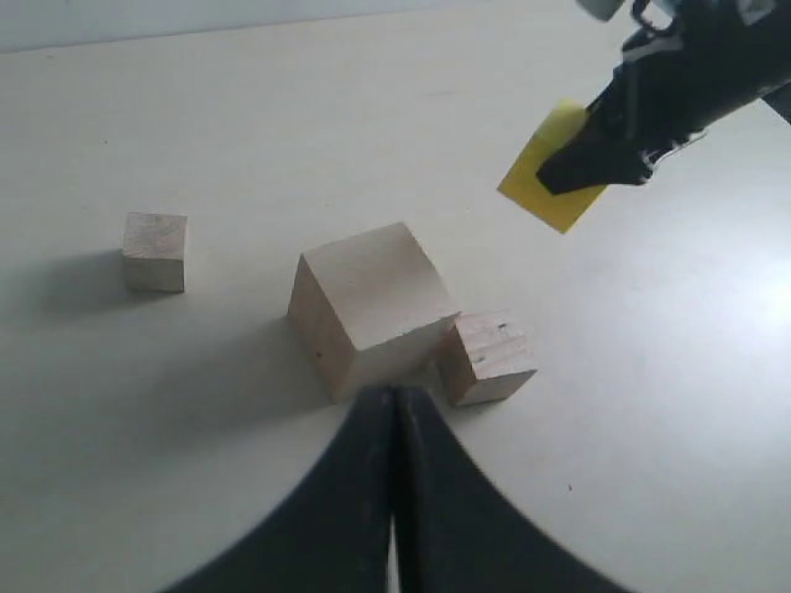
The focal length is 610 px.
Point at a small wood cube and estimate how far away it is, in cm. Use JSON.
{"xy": [155, 237], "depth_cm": 41.3}
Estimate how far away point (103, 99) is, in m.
0.525
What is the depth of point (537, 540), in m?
0.069
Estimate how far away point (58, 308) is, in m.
0.408
